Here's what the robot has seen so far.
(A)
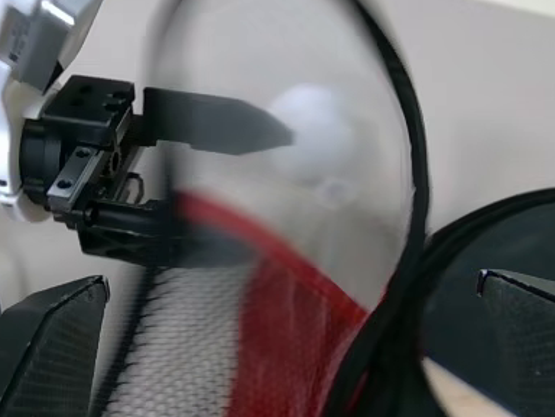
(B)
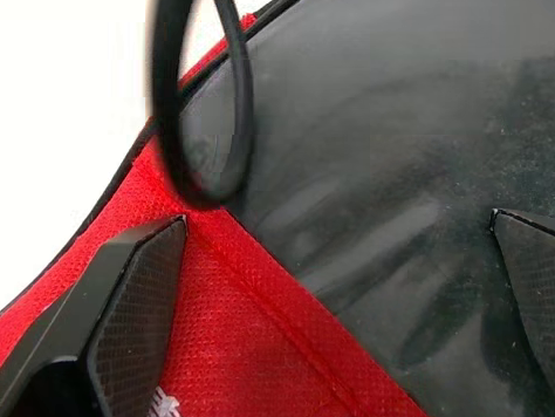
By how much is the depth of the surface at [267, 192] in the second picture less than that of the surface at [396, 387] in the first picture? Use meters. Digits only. 0.142
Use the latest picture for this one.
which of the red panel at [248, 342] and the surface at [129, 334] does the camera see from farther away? red panel at [248, 342]
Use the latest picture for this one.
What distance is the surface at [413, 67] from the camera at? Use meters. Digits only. 0.117
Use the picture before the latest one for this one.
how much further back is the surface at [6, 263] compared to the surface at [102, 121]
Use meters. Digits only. 0.094
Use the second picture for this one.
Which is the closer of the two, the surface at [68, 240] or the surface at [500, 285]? surface at [500, 285]
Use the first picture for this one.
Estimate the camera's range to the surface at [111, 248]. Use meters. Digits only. 0.240
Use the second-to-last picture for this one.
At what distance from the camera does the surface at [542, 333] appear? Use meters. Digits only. 0.088
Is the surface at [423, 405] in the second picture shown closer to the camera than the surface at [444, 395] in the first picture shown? yep
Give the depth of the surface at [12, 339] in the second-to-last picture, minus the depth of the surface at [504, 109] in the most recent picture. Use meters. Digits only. -0.040
